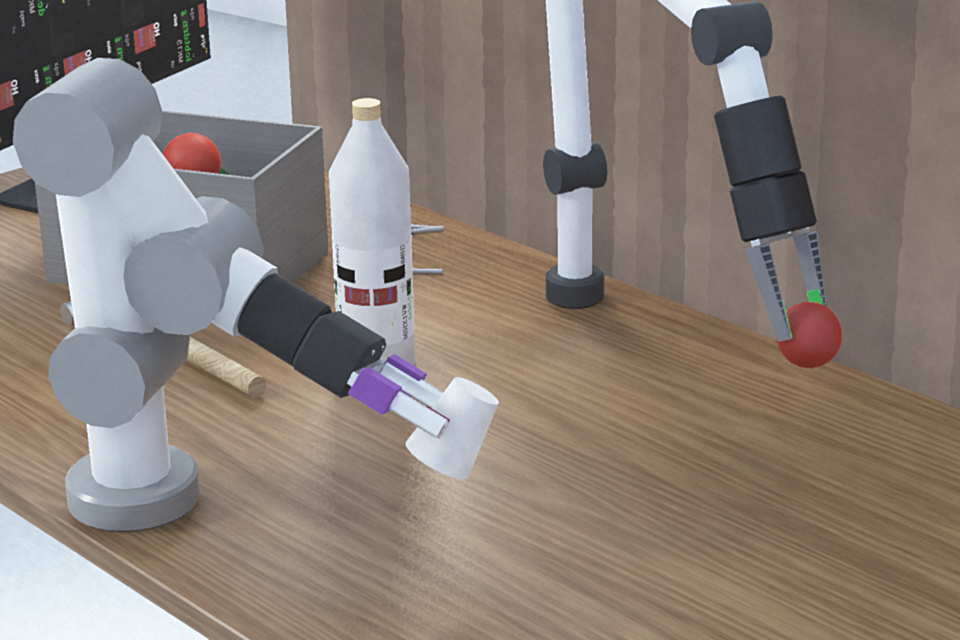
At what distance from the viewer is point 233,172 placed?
2658mm

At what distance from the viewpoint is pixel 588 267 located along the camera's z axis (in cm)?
247.7

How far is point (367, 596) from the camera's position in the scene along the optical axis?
1894 millimetres

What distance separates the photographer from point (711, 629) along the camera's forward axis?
1.833 m

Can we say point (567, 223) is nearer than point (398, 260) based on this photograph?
No

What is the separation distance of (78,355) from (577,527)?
0.508 m

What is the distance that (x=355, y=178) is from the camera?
222.1 centimetres

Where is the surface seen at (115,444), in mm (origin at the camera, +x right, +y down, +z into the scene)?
(-355, 121, 1997)

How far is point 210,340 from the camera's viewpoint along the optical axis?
2.416m

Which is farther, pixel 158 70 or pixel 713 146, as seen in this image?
pixel 158 70

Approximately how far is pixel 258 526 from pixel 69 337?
0.863 feet

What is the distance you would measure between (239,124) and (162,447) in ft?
2.324

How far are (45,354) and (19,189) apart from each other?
542 millimetres

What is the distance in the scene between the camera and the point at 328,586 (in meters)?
1.911

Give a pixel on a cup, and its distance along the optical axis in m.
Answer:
(459,431), 1.900 m

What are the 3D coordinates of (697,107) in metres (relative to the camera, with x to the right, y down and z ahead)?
(0.282, -0.275, 2.658)

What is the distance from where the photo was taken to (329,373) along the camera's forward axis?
1908mm

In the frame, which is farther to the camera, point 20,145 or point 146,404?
point 146,404
